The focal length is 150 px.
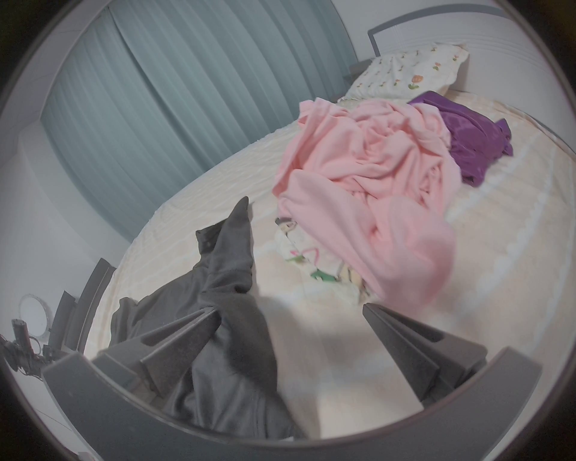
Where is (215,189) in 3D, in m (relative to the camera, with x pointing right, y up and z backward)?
(-0.253, 0.146, -0.511)

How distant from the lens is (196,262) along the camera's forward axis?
0.25 metres

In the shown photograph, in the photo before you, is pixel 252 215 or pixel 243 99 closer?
pixel 252 215

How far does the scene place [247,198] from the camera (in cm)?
28.8

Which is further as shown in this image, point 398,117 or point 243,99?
point 243,99

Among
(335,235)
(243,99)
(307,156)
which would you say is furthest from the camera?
(243,99)

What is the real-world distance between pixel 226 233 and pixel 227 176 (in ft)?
1.42

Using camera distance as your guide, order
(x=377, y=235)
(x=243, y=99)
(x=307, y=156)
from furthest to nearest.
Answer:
(x=243, y=99) > (x=307, y=156) > (x=377, y=235)

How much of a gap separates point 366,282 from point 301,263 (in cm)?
7.8

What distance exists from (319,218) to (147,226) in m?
1.25

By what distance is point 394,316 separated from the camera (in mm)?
66

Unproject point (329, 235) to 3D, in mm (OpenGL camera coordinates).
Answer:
(32, -4, -114)

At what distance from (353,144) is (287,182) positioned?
0.08m

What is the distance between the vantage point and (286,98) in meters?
1.00

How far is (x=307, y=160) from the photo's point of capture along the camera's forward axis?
0.16 meters

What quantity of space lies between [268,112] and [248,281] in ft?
4.39

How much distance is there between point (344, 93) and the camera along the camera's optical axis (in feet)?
3.27

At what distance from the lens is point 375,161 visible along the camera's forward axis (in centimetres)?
11.3

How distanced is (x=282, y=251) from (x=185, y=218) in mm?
462

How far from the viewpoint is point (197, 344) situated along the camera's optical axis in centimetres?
6.2

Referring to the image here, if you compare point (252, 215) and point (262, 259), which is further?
point (252, 215)

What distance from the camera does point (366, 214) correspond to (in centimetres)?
9.5

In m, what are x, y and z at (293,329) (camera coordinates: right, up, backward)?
(0.005, -0.083, -0.117)
